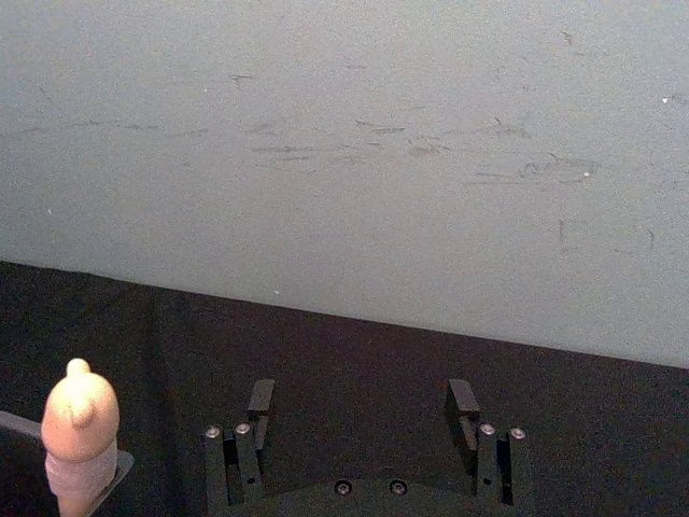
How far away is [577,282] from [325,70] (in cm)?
26.9

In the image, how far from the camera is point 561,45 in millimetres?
284

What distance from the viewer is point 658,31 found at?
266 millimetres

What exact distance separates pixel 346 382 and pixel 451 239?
0.491ft

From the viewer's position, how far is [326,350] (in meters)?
0.371

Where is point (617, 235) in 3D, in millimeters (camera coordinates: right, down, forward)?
(213, -18, 325)

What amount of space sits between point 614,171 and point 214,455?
0.323 m

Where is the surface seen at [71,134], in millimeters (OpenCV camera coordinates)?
(-279, -129, 434)

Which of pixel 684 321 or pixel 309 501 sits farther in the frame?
pixel 684 321

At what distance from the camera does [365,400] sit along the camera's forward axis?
325 millimetres

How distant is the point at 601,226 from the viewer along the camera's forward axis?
326 mm

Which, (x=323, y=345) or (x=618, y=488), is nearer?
(x=618, y=488)

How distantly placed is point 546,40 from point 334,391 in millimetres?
295

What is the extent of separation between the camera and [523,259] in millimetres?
354

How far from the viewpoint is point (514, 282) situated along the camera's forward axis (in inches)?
14.38

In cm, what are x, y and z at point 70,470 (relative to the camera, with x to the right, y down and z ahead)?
(-6.9, 5.3, 10.6)

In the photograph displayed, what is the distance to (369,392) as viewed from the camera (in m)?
0.331

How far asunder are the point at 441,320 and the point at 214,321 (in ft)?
0.713

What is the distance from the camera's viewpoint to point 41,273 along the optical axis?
507 mm

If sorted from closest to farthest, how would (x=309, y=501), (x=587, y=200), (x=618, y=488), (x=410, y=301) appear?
1. (x=309, y=501)
2. (x=618, y=488)
3. (x=587, y=200)
4. (x=410, y=301)

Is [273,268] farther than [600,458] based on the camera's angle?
Yes

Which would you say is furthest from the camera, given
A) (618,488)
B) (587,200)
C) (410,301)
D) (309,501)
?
(410,301)

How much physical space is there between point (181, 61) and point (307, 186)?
0.153 meters
